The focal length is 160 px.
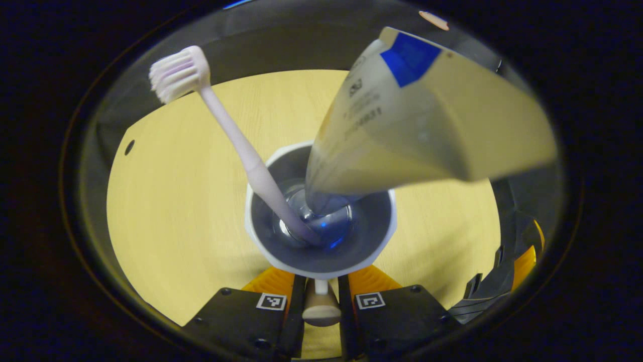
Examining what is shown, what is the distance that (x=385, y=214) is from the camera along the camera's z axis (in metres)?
0.093

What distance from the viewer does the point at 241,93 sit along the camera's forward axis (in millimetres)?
296

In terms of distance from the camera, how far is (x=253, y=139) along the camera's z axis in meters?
0.255

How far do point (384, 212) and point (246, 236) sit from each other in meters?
0.189

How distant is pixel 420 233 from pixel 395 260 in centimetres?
7.0

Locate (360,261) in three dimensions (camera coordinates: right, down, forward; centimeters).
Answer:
(2.3, 5.0, 8.3)

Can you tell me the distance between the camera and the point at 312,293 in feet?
0.275

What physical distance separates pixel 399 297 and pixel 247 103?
1.345ft

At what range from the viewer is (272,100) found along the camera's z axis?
0.967ft

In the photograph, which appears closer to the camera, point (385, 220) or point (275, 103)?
point (385, 220)

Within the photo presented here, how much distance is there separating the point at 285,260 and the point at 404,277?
22.9 centimetres

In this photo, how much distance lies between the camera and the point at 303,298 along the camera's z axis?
0.240ft

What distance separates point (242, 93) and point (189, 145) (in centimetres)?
18.9

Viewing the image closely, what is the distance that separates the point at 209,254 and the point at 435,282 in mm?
405

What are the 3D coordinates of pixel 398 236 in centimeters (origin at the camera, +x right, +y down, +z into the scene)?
(12.2, 9.2, 22.4)

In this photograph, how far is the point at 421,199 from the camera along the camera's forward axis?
252 millimetres

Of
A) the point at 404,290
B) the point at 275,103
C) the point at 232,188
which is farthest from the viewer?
the point at 275,103

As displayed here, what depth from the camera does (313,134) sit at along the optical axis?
27.4 centimetres

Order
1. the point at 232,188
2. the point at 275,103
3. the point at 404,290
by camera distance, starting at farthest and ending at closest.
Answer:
the point at 275,103 > the point at 232,188 > the point at 404,290

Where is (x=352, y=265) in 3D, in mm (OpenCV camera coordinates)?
(18, 53, 82)

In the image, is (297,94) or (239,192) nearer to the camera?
(239,192)

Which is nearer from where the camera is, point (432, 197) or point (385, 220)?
point (385, 220)

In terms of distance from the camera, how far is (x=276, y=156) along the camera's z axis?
92mm
